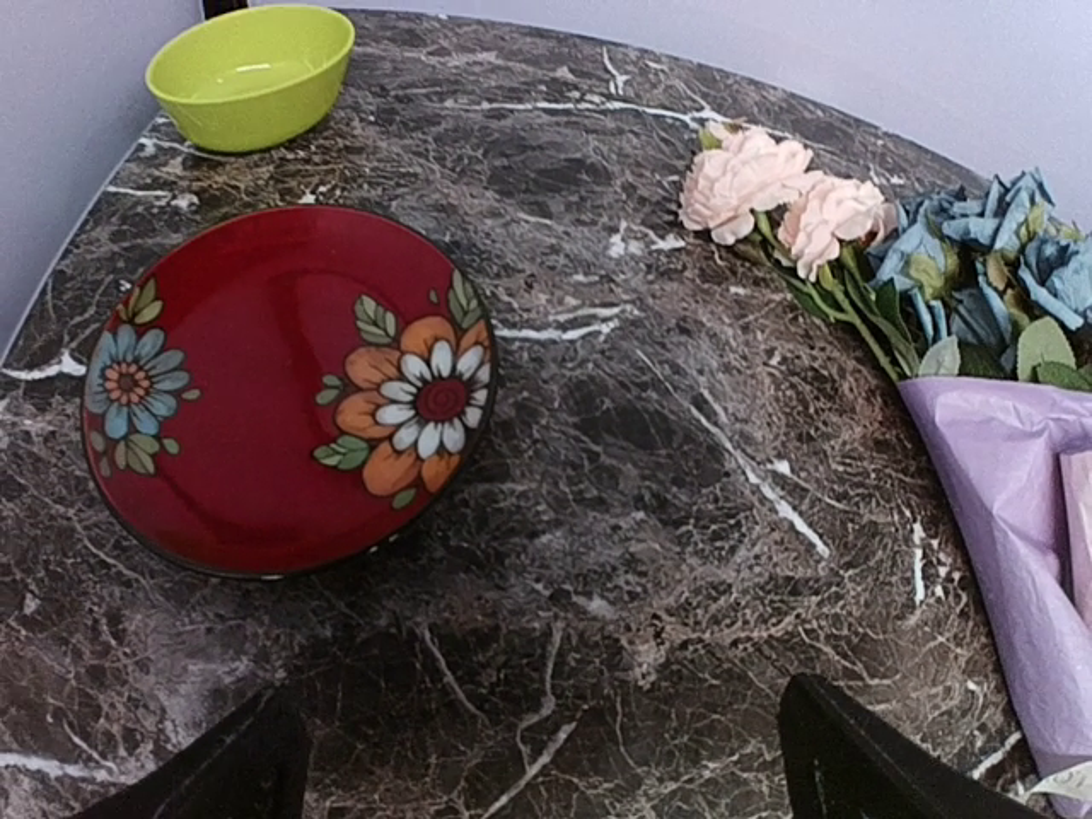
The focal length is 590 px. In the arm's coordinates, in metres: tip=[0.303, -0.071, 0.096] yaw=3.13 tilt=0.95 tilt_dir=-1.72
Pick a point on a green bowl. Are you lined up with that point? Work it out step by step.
Green bowl: pixel (251, 72)
Spot straight below the gripper: (491, 719)
Gap right in the image: about -0.158 m
Gap up in the image: about 0.314 m
Image right, in the arm's axes = (cos(yaw), sin(yaw)) = (cos(3.13), sin(3.13)) = (-1.000, 0.012)
Image up, in the arm's axes = (-sin(yaw), cos(yaw)) = (-0.012, -1.000)
Move = gap right * image right + gap up * image up = -0.158 * (-1.000, 0.012) + 0.314 * (-0.012, -1.000) = (0.154, -0.316) m
New position = tip + move = (0.303, -0.071) + (0.154, -0.316) = (0.457, -0.387) m
Distance to move = sqrt(0.154^2 + (-0.316)^2) = 0.352 m
Lined up (within 0.02 m)? 0.352 >= 0.02, so no
